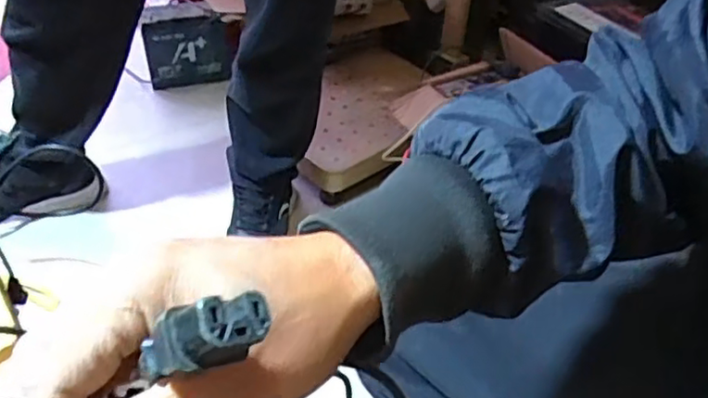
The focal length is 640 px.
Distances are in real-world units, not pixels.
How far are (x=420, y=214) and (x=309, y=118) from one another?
732mm

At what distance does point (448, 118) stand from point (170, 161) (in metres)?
1.06

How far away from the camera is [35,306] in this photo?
1.01 metres

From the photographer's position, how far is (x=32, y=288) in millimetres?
1034

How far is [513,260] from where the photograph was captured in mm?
287

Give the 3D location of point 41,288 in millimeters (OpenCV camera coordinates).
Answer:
(-495, 142, 1032)

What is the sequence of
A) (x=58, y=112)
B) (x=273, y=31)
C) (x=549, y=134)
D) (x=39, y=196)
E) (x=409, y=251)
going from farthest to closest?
(x=39, y=196), (x=58, y=112), (x=273, y=31), (x=549, y=134), (x=409, y=251)

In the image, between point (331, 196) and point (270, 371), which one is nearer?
point (270, 371)

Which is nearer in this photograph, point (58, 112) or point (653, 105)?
point (653, 105)

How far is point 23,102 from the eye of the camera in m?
0.97

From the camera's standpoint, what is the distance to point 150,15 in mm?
1409

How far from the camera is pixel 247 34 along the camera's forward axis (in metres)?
0.84

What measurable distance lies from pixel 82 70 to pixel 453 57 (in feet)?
2.54

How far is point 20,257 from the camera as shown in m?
1.04

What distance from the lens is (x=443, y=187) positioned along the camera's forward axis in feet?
0.93

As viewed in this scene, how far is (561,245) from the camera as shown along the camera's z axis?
29.1 centimetres

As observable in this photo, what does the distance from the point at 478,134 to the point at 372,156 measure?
34.40 inches

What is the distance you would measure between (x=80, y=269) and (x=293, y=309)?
0.94 meters

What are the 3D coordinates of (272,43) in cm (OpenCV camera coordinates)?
(-10.3, -20.0, 83.6)

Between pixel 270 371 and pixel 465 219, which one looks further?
pixel 465 219

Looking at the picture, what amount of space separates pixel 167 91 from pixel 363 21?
46.5cm

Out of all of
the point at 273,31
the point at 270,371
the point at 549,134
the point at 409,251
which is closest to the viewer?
the point at 270,371

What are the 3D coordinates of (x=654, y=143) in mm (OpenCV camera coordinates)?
(153, -28, 319)
